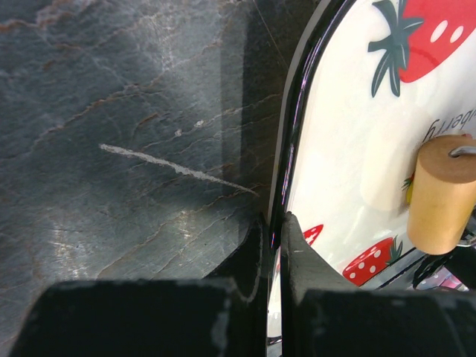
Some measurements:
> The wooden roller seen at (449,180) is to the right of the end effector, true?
Yes.
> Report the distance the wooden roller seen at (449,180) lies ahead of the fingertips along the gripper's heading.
About 39 mm.
